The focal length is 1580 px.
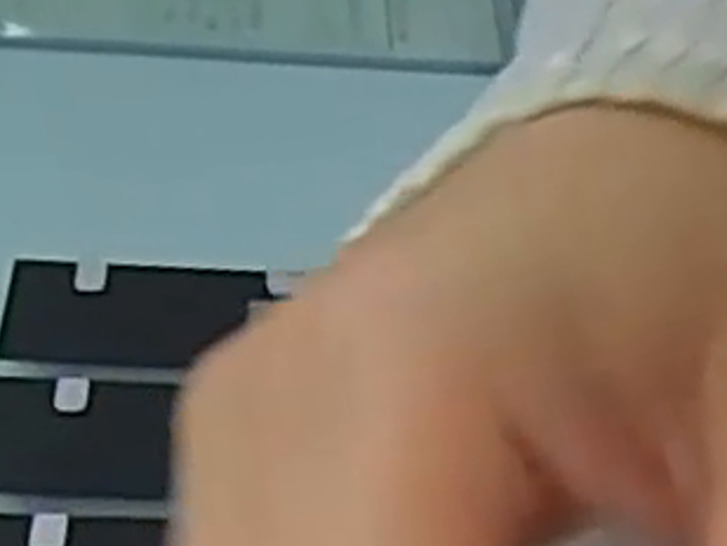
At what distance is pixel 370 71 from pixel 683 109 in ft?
0.76

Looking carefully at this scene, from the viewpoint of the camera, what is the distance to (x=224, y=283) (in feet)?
1.01

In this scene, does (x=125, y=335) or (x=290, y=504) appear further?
(x=125, y=335)

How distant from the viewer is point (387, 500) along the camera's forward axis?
131 millimetres

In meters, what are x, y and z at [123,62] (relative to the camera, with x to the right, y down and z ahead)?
(-0.056, -0.050, 0.376)

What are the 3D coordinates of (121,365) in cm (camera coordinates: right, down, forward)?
(-4.4, 1.7, 28.5)

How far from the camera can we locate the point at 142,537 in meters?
0.26

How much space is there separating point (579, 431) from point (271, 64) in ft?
0.83

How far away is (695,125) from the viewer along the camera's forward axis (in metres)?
0.15

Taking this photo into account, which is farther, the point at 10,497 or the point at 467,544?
the point at 10,497

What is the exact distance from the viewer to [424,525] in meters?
0.13

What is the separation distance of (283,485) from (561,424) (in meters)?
0.03

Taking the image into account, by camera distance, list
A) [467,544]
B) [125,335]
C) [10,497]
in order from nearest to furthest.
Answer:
[467,544] → [10,497] → [125,335]

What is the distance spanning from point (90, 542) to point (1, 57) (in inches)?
6.17

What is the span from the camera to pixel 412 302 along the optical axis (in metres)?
0.14

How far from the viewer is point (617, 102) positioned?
156 millimetres

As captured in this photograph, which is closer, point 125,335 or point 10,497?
point 10,497

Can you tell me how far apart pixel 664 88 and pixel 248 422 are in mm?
53

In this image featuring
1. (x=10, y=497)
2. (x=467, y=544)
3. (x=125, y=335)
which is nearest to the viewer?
(x=467, y=544)

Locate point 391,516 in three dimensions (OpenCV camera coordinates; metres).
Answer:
(0.002, 0.020, 0.131)

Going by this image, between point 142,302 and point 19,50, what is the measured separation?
0.326 ft

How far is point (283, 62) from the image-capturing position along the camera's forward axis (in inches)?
14.95

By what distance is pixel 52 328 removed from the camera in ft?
0.97
